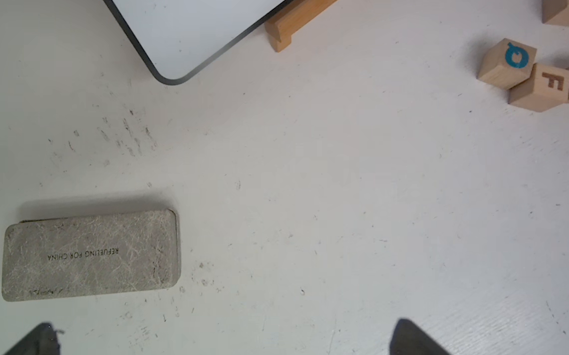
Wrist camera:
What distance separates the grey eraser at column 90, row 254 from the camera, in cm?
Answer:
about 28.4 cm
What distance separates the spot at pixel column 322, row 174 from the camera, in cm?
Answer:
about 34.7 cm
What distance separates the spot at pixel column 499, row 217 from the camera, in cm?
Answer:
about 35.6 cm
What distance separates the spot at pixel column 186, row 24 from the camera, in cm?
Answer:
about 26.2 cm
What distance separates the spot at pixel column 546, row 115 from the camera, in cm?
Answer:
about 37.4 cm
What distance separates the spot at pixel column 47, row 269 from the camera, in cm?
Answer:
about 27.9 cm
